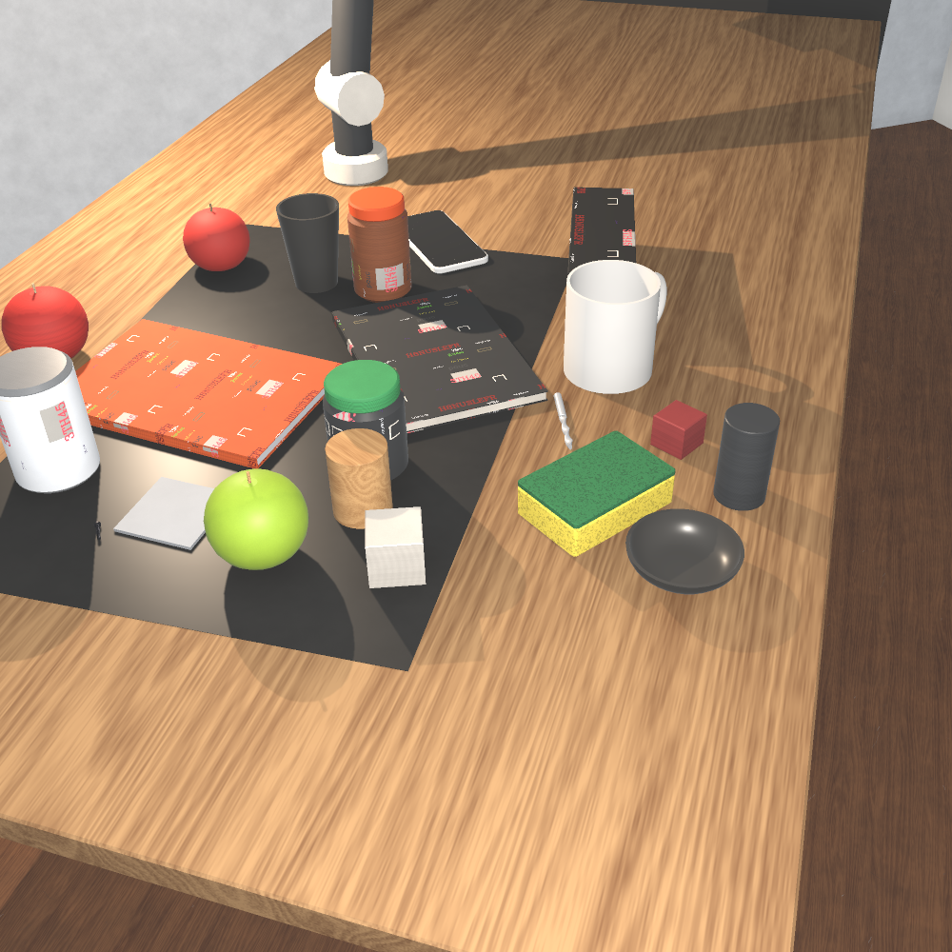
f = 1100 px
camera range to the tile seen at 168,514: 93.7 centimeters.
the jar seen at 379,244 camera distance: 117.1 centimeters.
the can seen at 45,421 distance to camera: 91.9 centimeters.
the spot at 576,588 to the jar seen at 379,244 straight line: 49.0 centimeters.
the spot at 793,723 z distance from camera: 75.6 centimeters.
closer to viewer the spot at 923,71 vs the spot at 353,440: The spot at 353,440.
